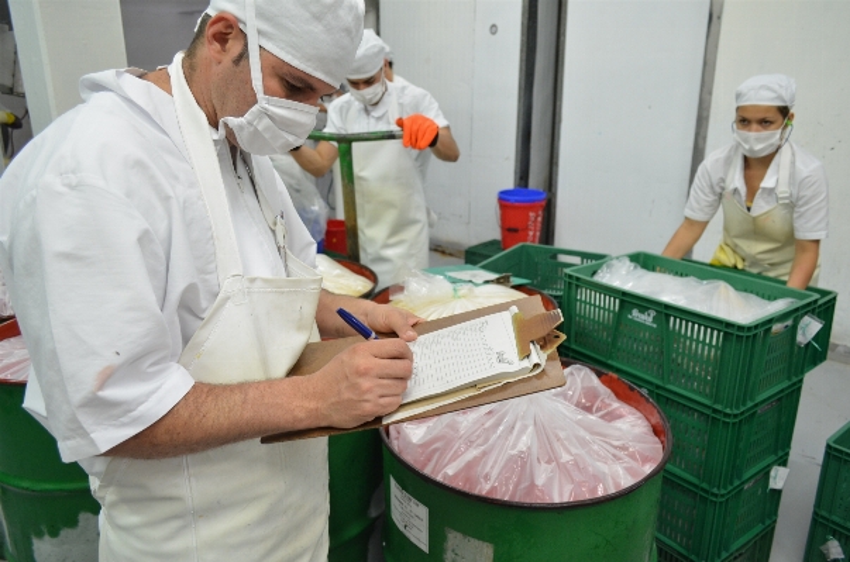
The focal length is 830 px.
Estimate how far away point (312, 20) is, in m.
1.105
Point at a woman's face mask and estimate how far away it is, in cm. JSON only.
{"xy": [757, 130], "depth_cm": 219.5}
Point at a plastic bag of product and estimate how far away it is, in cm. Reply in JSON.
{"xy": [536, 444], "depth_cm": 143.7}
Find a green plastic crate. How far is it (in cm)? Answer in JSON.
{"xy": [685, 334], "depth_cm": 166.7}
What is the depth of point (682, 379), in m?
1.694
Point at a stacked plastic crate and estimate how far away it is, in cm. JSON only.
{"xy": [540, 265], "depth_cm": 234.6}
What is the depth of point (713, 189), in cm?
237.4
